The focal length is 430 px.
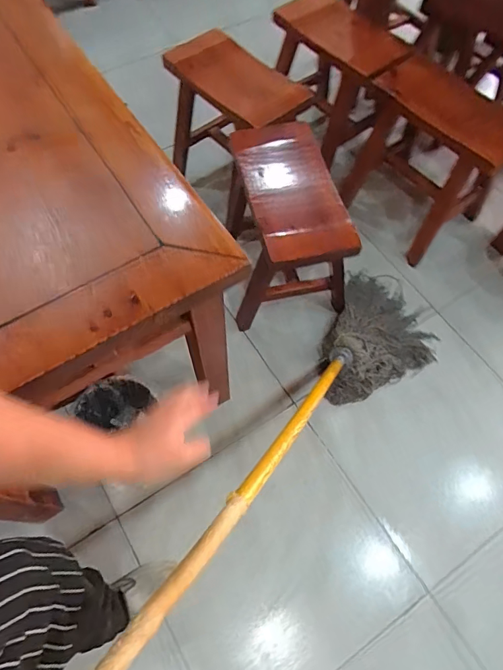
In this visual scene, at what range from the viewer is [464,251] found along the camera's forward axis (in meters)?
1.561

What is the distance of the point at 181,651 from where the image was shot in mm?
1070

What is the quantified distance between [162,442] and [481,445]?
117.6cm

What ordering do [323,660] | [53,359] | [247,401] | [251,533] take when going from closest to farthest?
[53,359], [323,660], [251,533], [247,401]

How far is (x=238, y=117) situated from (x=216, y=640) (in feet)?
5.147

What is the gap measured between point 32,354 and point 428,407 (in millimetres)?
1185

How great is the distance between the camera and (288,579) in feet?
3.771

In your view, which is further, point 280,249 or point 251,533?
point 251,533

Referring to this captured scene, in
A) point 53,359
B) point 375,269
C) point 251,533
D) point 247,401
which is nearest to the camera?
point 53,359

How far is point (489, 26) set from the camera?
5.268 feet

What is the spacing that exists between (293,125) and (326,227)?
327 mm

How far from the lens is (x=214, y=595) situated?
113.4 cm

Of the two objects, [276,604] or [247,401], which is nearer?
[276,604]

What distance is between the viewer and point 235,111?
143.6cm

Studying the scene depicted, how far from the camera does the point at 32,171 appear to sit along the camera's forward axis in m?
0.811

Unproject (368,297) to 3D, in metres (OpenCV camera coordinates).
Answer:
(0.402, -0.130, 1.461)

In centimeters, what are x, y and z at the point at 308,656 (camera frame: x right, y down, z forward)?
(14.2, 79.8, 105.5)

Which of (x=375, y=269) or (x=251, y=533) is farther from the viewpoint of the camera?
(x=375, y=269)

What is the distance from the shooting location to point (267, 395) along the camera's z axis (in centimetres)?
136.6

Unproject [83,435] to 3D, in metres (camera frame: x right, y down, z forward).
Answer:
(-0.162, 0.097, 0.410)

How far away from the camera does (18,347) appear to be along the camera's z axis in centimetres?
57.8

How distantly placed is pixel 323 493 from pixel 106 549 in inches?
24.24

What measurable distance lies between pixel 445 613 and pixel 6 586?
3.323 feet
